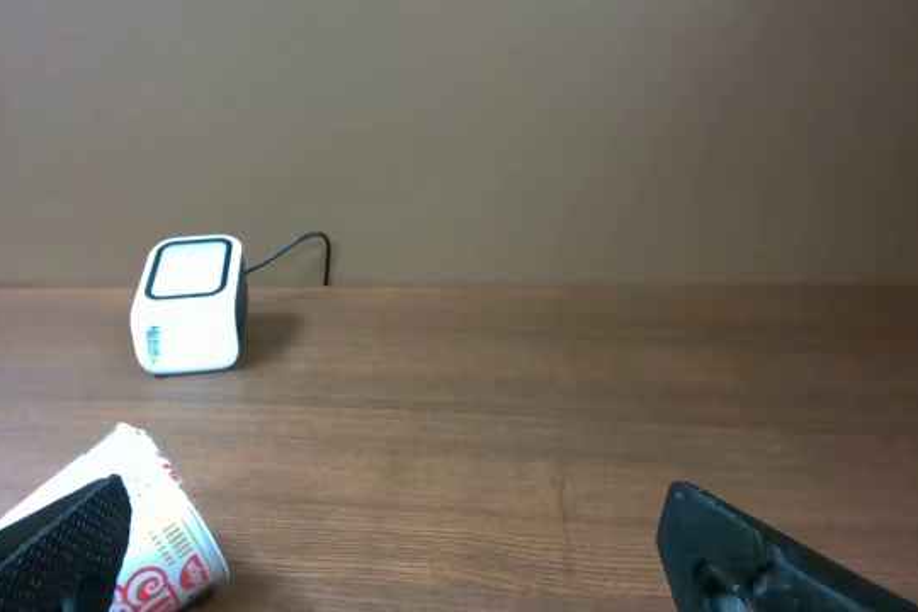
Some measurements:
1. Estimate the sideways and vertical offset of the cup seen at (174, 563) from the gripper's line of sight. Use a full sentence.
Pointing the fingers straight at the cup seen at (174, 563) calls for a shift of 9.7cm to the left and 13.2cm down.
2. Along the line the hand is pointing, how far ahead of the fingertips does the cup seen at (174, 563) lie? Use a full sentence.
The gripper's remaining advance to be level with the cup seen at (174, 563) is 9.9cm.
